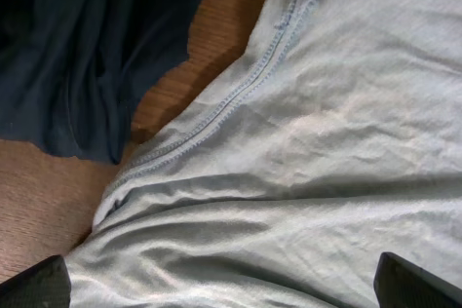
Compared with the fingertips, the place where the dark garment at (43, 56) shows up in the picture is higher.
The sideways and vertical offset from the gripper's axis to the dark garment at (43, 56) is 3 inches left and 2 inches up.
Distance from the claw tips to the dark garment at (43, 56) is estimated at 5 inches.
